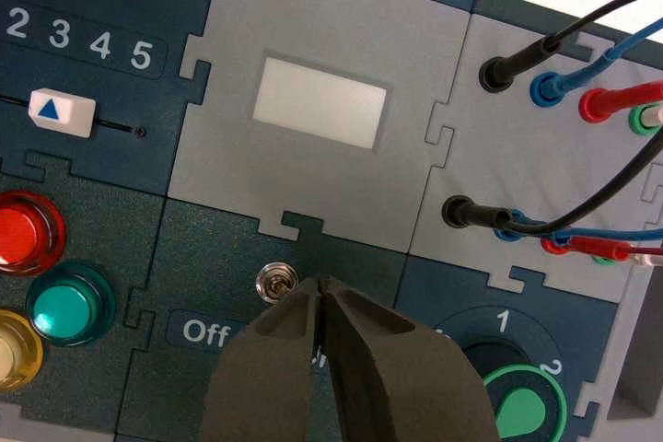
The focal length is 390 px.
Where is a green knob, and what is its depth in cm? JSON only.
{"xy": [523, 406], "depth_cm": 14.9}
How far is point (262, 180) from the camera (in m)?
0.155
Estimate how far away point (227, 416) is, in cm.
6.9
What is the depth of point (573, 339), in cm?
17.1
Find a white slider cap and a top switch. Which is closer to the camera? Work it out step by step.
White slider cap: at (62, 113), depth ≈ 13.3 cm
Top switch: at (276, 284), depth ≈ 15.8 cm
Compare the depths: 13.3 < 15.8
Answer: white slider cap
